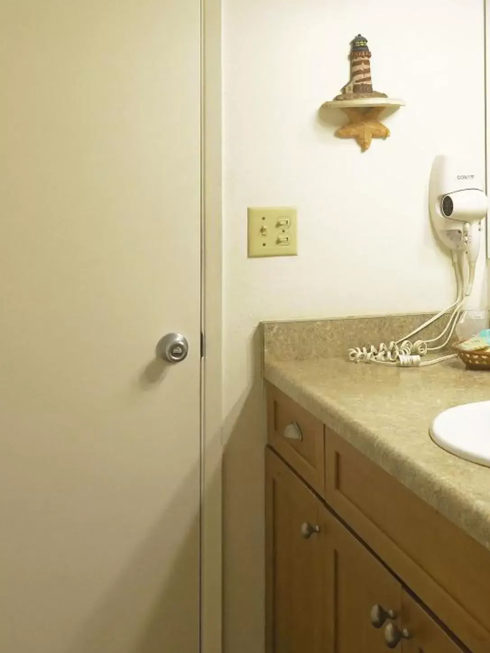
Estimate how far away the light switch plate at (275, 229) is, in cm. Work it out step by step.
Edges: (272, 207), (272, 257)
Physical span ≈ 11.6 cm
Span in the image = 257 - 207 = 50 px
Focal length ≈ 810 px
Depth = focal length * physical span / span in the image = 810 * 11.6 / 50 = 187.9 cm
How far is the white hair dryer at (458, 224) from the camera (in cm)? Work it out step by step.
Edges: (459, 158), (459, 299)
Physical span ≈ 34.4 cm
Span in the image = 299 - 158 = 141 px
Depth = focal length * physical span / span in the image = 810 * 34.4 / 141 = 197.6 cm
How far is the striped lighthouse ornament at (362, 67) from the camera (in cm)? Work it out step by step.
Edges: (358, 34), (358, 98)
Physical span ≈ 15.1 cm
Span in the image = 98 - 34 = 64 px
Depth = focal length * physical span / span in the image = 810 * 15.1 / 64 = 191.1 cm
